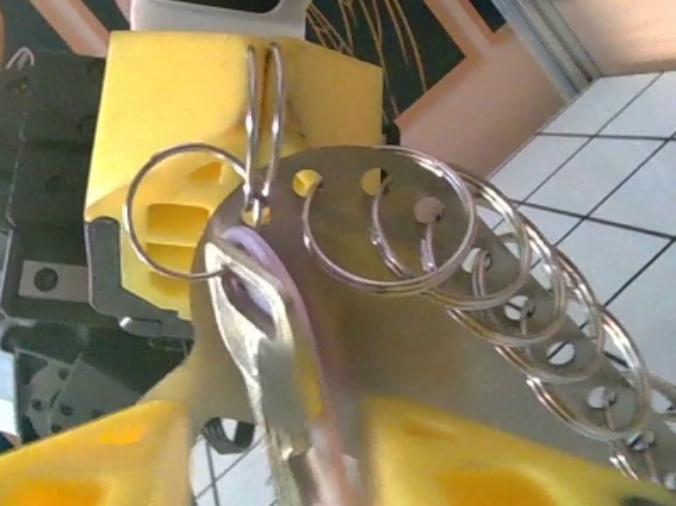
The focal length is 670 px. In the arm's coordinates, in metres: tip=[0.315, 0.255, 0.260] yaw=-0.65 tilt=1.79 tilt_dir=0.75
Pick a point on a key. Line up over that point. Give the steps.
Key: pixel (286, 347)
Going straight down, the gripper lands: below the picture
Gap right in the picture ≈ 0.009 m
Gap up in the picture ≈ -0.001 m
Picture right, in the arm's axes = (cos(yaw), sin(yaw)) = (cos(-0.65), sin(-0.65)) = (0.796, -0.605)
Picture up, in the arm's axes = (-sin(yaw), cos(yaw)) = (0.605, 0.796)
Move = gap right * picture right + gap up * picture up = 0.009 * (0.796, -0.605) + (-0.001) * (0.605, 0.796) = (0.007, -0.006) m
New position = tip + move = (0.315, 0.255) + (0.007, -0.006) = (0.322, 0.249) m
Length of the move = sqrt(0.007^2 + (-0.006)^2) = 0.009 m
Lined up already (within 0.02 m)? 0.009 < 0.02, so yes
